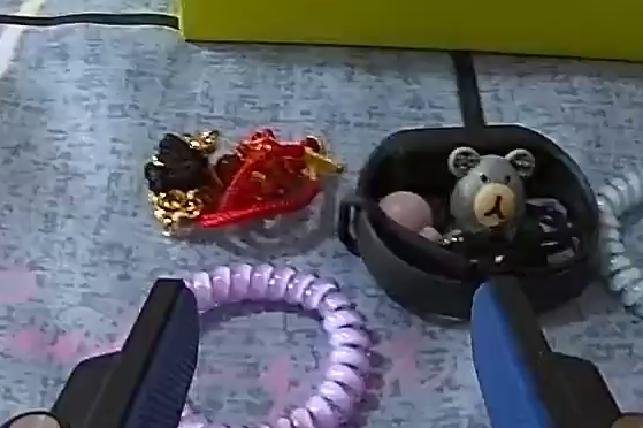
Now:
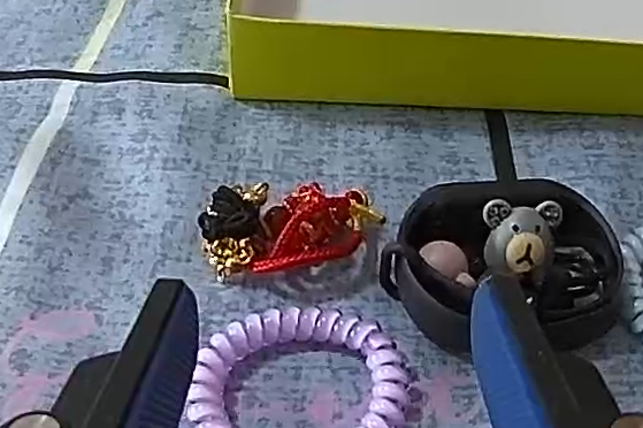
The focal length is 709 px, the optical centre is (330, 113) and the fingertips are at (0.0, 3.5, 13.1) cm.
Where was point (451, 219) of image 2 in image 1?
[414, 167]
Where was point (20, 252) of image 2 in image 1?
out of view
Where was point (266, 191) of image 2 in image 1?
[216, 139]
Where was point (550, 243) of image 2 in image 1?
[521, 194]
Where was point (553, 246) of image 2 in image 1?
[525, 198]
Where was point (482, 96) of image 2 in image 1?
[449, 37]
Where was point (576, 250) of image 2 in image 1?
[549, 201]
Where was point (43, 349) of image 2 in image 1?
out of view
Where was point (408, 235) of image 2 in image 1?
[369, 185]
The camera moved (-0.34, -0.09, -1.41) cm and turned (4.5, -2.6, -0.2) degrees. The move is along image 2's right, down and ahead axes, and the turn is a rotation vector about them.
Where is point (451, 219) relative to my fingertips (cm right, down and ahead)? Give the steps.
In image 1: (414, 167)
Lens distortion: small
Corrected for the turn = (414, 167) rotated by (-4.5, 2.6, 0.2) degrees = (447, 224)
Disparity in y = 224 - 219 = 5 px, too small to triangulate
Depth by eye: about 19.3 cm
Right of the camera = (x - centre x) * depth / focal length = (451 - 330) * 19.3 / 709 = 3.3 cm
Down from the camera = (y - centre y) * depth / focal length = (219 - 113) * 19.3 / 709 = 2.9 cm
From the fingertips = (right, down, depth) - fingertips = (3.3, 2.9, 19.3) - (0.0, 3.5, 13.1) = (3.3, -0.6, 6.2) cm
Between the fingers? no
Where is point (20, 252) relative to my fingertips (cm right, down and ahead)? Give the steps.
In image 1: out of view, so can't triangulate
Depth by eye: about 19.1 cm
Right of the camera: about -9.1 cm
Down from the camera: about 4.1 cm
From the fingertips = (right, down, depth) - fingertips = (-9.1, 4.1, 19.1) - (0.0, 3.5, 13.1) = (-9.1, 0.6, 6.0) cm
Between the fingers? no
